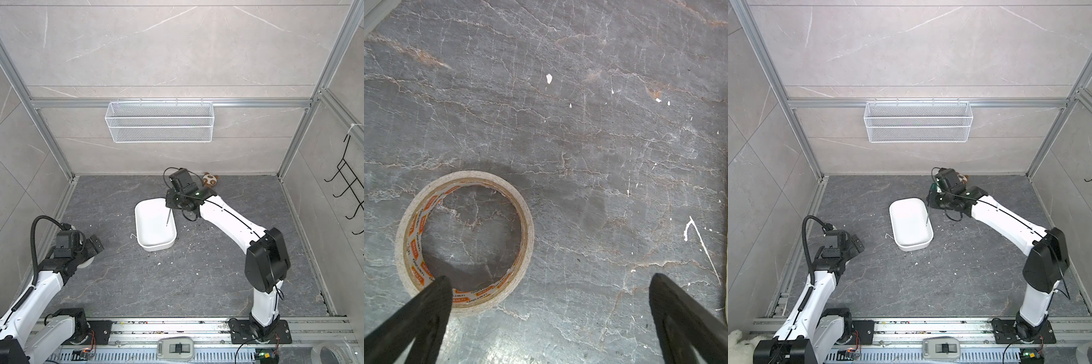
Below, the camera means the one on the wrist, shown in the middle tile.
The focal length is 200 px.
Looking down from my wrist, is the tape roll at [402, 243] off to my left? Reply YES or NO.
YES
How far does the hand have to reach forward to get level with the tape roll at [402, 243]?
Approx. 39 millimeters
